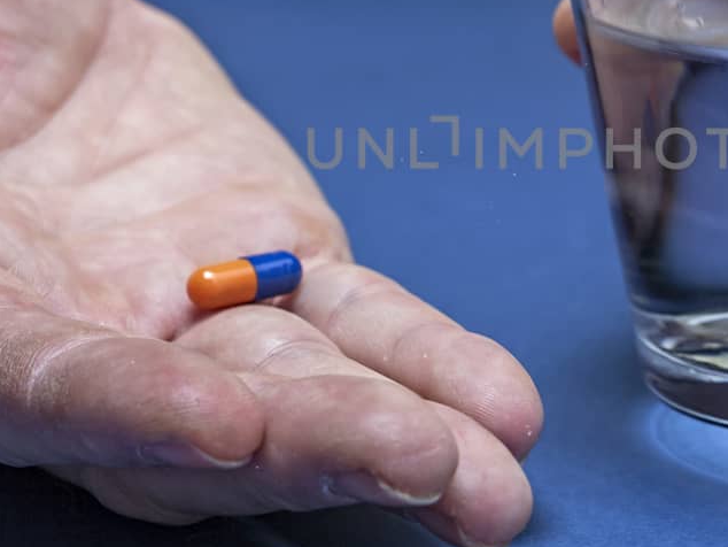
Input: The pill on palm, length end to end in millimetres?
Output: 16 mm
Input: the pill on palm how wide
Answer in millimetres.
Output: 6 mm
